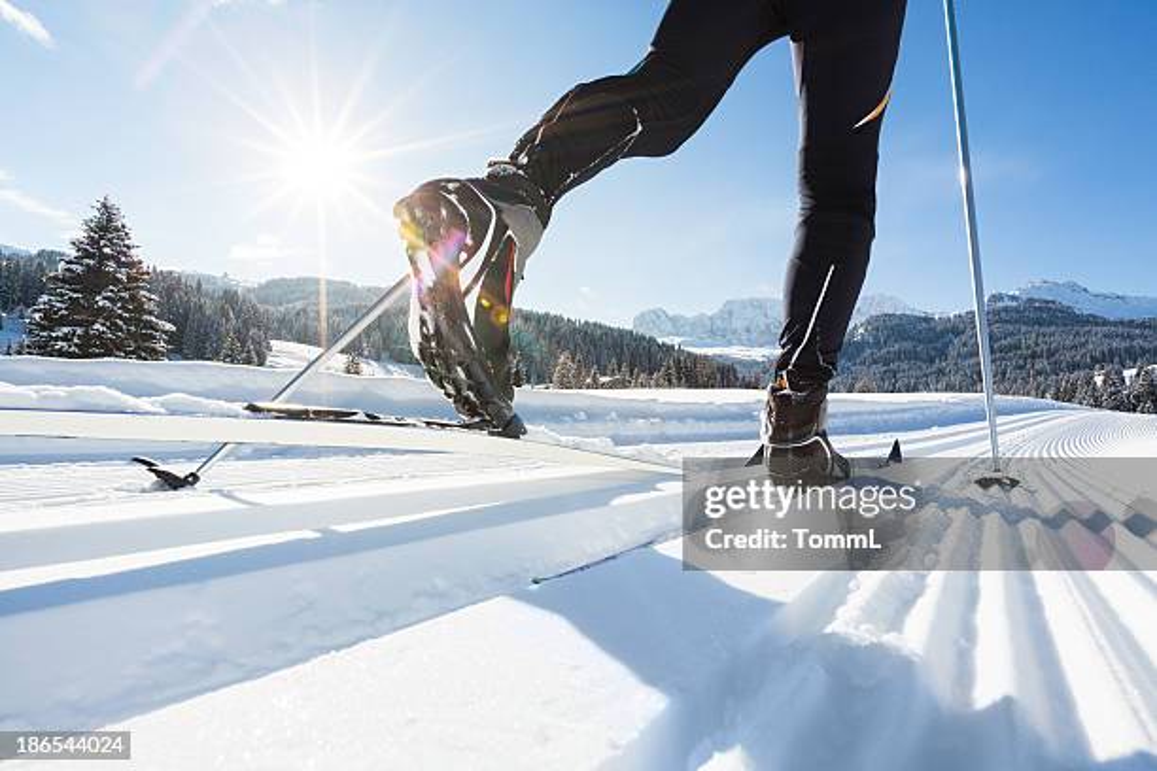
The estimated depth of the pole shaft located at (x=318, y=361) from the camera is 115.8 cm.
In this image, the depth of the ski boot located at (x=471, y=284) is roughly 97.9 cm.
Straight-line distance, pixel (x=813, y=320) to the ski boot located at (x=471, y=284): 46.1 cm.
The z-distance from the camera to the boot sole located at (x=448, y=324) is 97.2 cm.
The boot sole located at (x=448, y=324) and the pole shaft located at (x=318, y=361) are 29.7 cm apart.
